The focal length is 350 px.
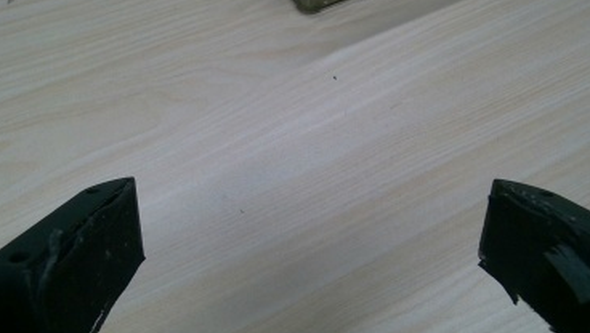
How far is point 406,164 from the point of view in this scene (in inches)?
8.01

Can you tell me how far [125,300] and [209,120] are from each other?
4.24 inches

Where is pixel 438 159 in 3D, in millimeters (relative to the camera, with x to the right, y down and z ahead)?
(83, -4, 206)

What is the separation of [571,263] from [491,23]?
238 mm

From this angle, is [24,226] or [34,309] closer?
[34,309]

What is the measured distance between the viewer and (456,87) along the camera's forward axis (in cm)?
22.8

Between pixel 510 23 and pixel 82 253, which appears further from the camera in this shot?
pixel 510 23

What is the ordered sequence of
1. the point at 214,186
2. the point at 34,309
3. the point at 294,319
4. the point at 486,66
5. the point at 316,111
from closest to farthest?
the point at 34,309, the point at 294,319, the point at 214,186, the point at 316,111, the point at 486,66

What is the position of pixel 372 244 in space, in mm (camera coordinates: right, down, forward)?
(40, 41, 183)

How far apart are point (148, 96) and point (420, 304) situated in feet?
0.639

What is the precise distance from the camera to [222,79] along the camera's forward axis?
0.728 feet

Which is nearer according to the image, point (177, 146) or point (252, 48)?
point (177, 146)

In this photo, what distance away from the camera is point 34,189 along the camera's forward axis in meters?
0.186

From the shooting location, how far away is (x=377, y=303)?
0.171 m

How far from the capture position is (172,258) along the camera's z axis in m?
0.175

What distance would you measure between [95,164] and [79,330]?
0.151 meters

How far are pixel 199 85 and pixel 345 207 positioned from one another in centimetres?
11.8

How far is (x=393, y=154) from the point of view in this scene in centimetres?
20.6

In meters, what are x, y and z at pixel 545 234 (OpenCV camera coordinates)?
(0.050, 0.014, 0.071)

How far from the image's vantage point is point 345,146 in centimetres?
20.6

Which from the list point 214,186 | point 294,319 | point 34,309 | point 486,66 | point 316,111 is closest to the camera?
point 34,309

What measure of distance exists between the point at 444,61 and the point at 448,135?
0.186ft

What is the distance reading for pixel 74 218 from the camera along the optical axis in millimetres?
69
